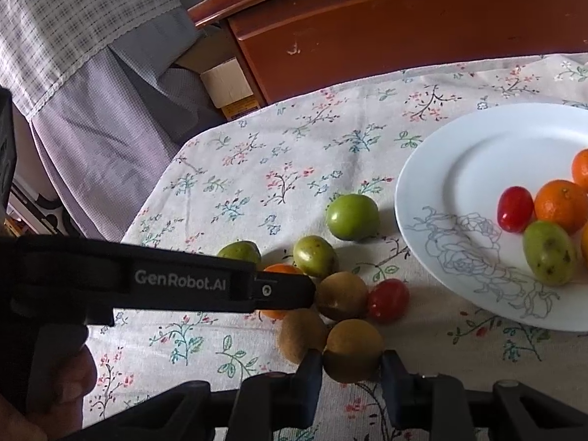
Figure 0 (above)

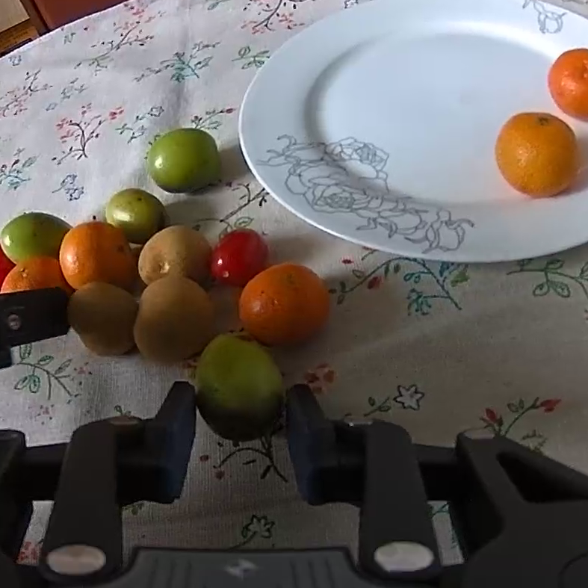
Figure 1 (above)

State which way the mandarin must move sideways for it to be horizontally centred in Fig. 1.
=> right
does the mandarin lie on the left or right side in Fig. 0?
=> right
